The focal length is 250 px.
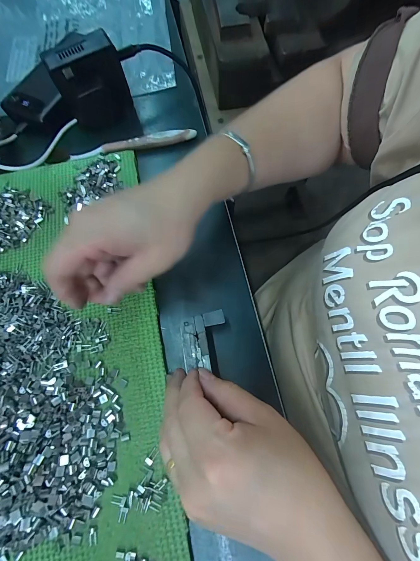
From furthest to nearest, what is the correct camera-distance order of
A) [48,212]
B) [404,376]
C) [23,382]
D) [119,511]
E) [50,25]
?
[50,25] → [48,212] → [23,382] → [119,511] → [404,376]

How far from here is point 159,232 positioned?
165mm

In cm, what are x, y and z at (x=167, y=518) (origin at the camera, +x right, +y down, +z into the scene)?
(-3.2, 17.8, 19.0)

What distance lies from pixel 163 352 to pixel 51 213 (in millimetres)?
199

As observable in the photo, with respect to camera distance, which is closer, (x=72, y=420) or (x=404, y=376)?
(x=404, y=376)

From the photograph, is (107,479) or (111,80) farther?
(111,80)

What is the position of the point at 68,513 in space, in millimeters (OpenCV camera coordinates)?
(-107, 175, 190)

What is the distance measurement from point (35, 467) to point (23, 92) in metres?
0.415

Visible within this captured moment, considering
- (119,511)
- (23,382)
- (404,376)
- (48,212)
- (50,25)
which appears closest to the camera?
(404,376)

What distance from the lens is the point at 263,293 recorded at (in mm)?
353

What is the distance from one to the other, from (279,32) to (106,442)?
0.462 meters

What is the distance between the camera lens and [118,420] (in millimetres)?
210

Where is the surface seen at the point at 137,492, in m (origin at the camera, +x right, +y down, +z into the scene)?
(-0.056, 0.164, 0.195)

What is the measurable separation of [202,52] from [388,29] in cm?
26.0

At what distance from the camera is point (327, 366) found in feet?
0.595

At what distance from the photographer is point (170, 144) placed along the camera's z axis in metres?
0.310

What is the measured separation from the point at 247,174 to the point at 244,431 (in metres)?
0.184

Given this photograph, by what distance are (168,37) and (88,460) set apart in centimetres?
53.8

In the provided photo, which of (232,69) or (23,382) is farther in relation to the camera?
(232,69)

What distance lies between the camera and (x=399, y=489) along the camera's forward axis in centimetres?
12.8

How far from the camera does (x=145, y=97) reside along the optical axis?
34.9 centimetres

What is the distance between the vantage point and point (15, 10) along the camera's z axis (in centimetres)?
40.6

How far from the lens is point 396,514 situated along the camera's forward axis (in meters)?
0.128
